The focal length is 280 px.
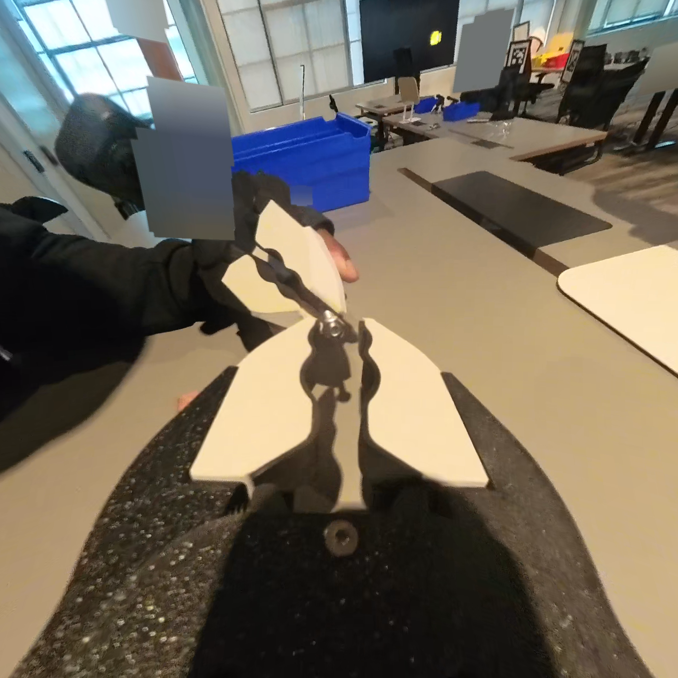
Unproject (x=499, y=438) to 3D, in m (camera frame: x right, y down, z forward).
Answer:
(0.040, 0.025, 0.071)

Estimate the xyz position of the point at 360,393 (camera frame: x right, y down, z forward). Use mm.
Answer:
(16, 41, 214)

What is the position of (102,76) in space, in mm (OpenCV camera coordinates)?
(-3189, -3542, 3843)

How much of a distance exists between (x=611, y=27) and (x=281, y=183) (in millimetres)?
7834

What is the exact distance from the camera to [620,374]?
193mm

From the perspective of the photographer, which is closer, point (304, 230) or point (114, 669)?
point (114, 669)

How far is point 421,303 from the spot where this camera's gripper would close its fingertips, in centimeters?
15.7

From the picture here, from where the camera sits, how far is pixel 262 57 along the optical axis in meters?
4.958

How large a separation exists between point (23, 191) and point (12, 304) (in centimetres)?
302.3

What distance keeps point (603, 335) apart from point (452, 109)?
350.3 centimetres

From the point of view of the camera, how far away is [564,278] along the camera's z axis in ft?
0.865

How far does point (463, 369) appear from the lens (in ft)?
0.709

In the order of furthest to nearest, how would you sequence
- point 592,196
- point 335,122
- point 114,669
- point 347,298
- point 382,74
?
point 382,74
point 335,122
point 592,196
point 347,298
point 114,669

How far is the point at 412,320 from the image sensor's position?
26.1cm

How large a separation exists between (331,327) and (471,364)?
0.133 meters

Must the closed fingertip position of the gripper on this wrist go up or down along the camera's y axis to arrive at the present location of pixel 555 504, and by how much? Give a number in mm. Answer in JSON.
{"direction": "down", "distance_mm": 44}

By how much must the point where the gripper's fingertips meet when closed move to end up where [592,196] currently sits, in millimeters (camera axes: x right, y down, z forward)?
(331, -175, 228)

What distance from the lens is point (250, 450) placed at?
67mm

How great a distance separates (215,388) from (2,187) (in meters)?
3.212

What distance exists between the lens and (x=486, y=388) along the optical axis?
0.201 metres

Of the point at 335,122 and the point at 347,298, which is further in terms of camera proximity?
the point at 335,122

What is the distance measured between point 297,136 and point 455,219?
382 millimetres

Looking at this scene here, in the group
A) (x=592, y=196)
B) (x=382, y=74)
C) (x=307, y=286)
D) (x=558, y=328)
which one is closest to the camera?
(x=307, y=286)

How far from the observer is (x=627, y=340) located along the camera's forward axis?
8.28 inches

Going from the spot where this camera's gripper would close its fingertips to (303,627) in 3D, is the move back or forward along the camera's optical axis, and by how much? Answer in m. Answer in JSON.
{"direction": "back", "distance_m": 0.104}

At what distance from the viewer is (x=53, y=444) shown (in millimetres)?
226

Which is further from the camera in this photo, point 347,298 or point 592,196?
point 592,196
